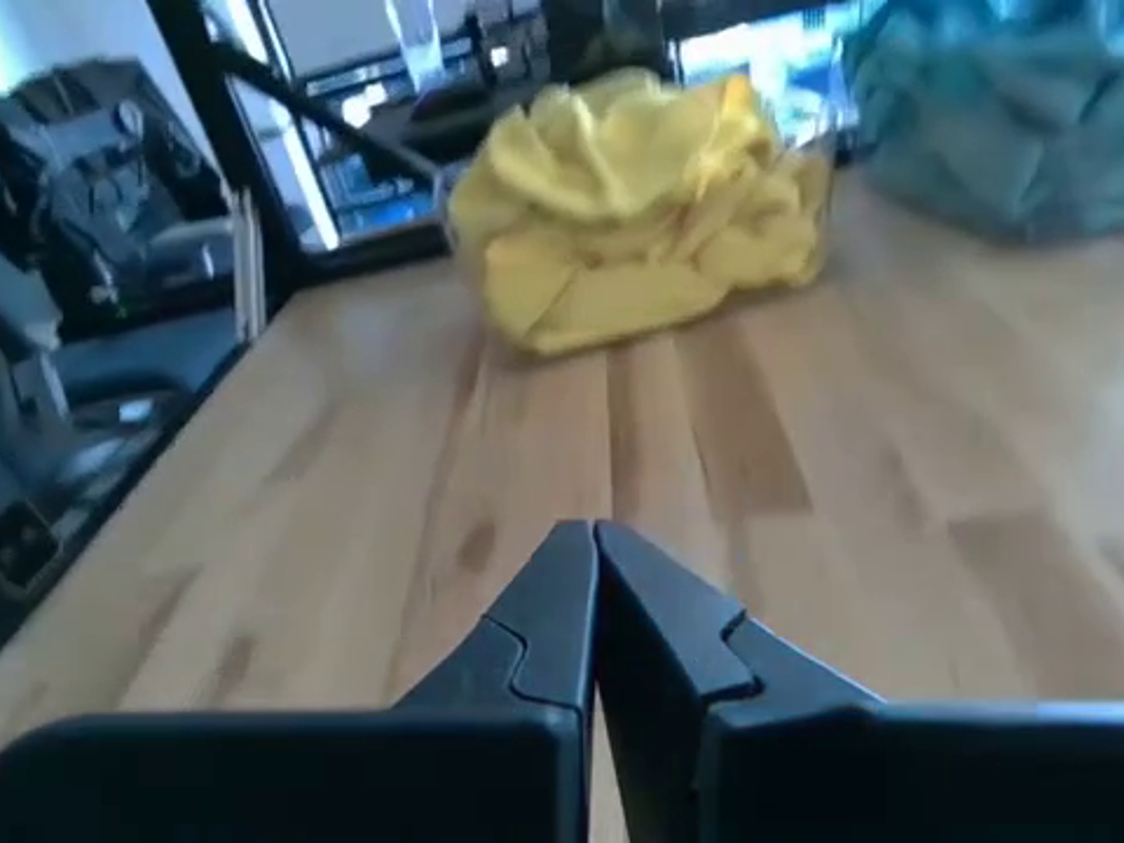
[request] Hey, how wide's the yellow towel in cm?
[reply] 23.2
